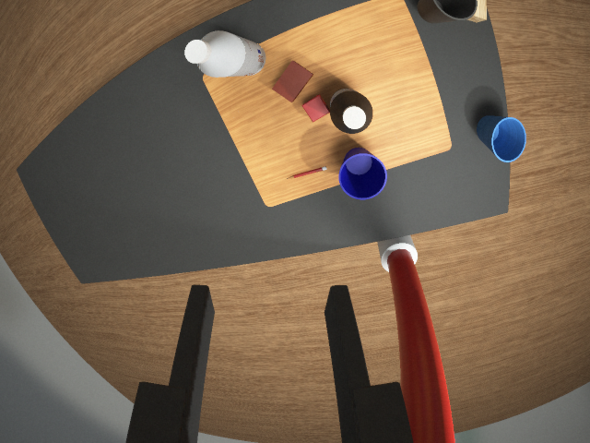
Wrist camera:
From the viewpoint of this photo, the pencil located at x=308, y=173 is 22 inches away.
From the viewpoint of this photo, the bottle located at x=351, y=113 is 13 inches away.
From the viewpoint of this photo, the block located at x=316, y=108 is 18 inches away.
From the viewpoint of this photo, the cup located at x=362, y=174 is 21 inches away.
